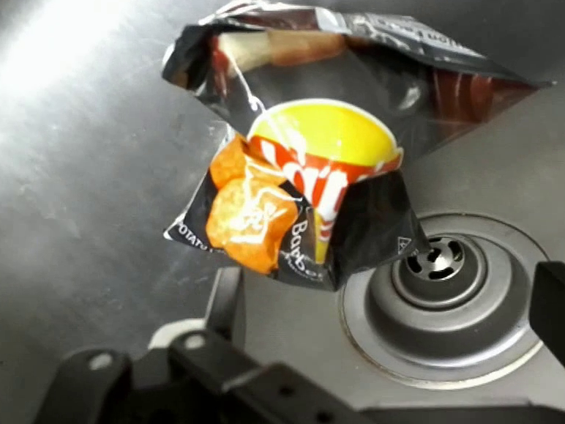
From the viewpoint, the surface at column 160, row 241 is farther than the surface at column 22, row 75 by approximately 37 mm.
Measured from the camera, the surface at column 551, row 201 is 255 mm away.
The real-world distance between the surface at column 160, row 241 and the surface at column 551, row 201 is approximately 196 mm.
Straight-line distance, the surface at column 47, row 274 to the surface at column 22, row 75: 107 mm.
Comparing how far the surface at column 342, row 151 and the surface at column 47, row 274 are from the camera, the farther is the surface at column 47, row 274.
